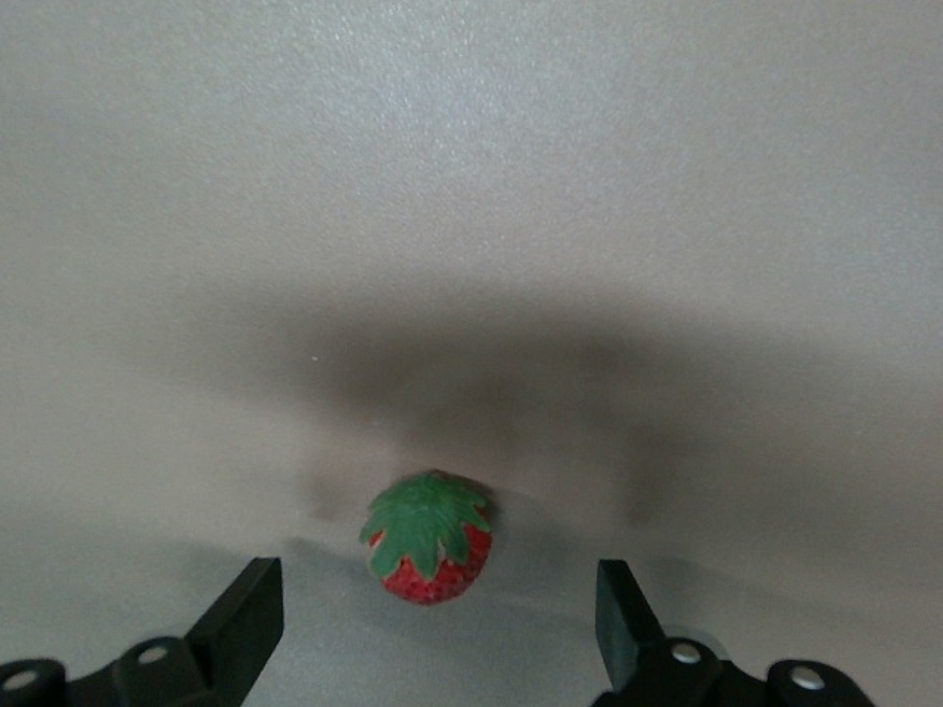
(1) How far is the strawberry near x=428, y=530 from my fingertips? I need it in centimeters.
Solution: 3.5
